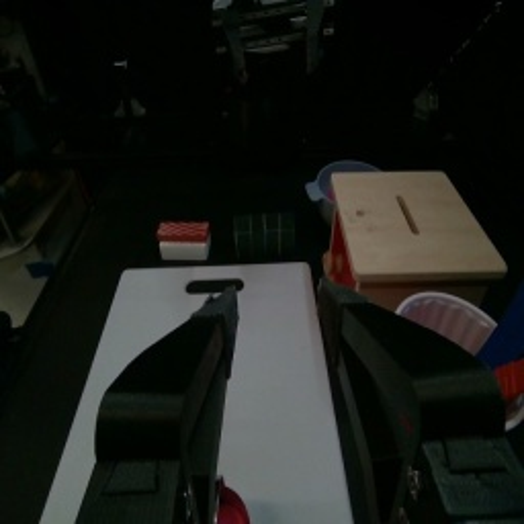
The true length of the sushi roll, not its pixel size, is 86 mm.
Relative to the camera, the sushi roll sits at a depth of 467 mm.
